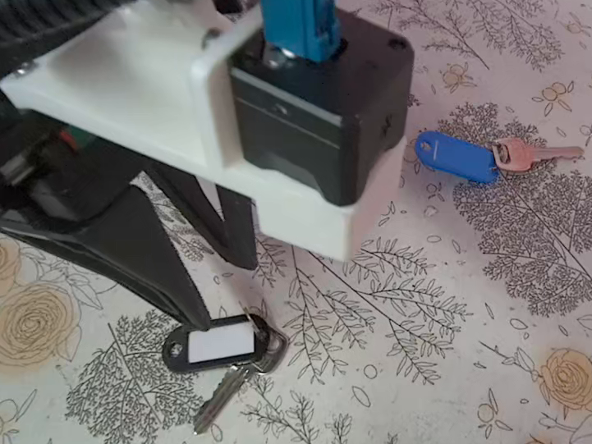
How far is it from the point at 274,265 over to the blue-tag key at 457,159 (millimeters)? 109
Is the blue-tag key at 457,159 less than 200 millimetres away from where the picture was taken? No
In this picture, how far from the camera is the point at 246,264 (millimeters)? 245
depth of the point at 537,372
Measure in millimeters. 236
